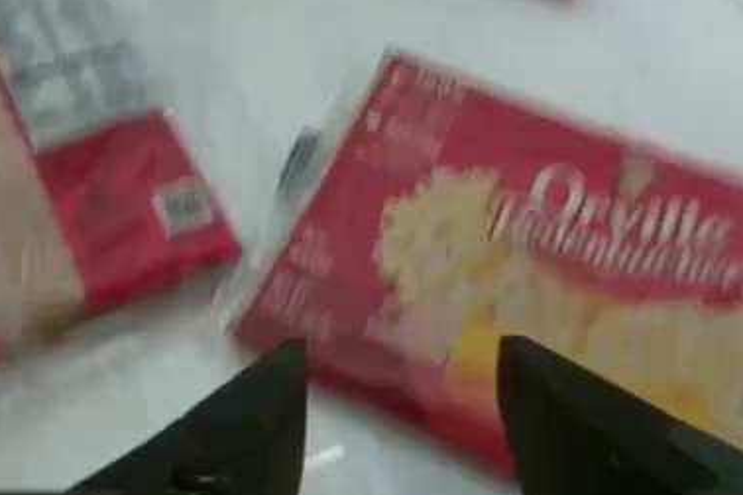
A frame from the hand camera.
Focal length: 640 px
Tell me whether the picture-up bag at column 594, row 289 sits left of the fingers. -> nope
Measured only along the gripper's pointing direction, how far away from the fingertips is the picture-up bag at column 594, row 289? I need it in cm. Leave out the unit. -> 4.0
